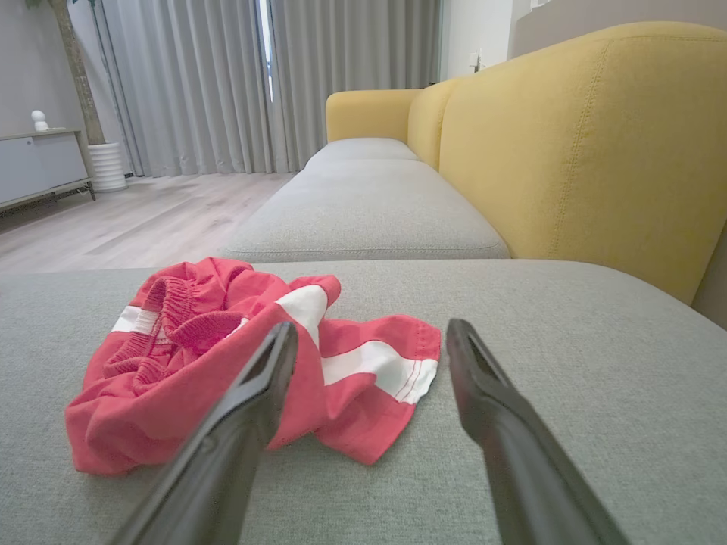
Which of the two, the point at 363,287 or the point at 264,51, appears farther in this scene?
the point at 264,51

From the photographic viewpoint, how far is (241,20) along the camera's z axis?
3.321m

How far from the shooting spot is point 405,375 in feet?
0.858

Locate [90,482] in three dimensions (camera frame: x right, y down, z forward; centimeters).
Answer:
(-15.4, 11.8, 19.7)

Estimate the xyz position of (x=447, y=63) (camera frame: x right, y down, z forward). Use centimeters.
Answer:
(65.0, -162.3, 300.1)

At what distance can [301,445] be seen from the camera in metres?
0.216

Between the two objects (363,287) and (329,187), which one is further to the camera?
(329,187)

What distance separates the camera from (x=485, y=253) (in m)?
0.684

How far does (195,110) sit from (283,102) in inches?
32.66

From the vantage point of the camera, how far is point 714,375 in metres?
0.272

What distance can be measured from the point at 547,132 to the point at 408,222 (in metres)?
0.277

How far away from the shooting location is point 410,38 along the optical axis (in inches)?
132.30

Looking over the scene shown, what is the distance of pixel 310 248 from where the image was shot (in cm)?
67.8

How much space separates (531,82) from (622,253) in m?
0.361

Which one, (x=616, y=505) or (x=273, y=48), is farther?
(x=273, y=48)

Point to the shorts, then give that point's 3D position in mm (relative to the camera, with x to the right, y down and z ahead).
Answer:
[200, 362], at (-74, 41, 166)

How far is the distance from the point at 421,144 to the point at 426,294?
175.4cm

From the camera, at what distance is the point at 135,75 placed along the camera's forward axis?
11.368 ft
